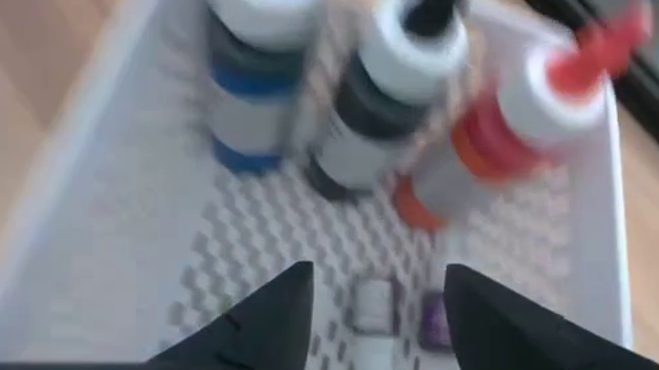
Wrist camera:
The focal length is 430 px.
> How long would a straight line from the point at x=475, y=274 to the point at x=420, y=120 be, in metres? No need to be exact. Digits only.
0.06
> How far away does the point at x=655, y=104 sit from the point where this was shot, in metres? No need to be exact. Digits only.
0.25
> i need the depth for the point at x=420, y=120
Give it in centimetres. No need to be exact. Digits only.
14
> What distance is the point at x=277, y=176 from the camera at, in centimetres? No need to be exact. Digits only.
20
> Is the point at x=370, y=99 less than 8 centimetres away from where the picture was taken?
No.
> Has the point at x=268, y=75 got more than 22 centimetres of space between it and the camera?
No.
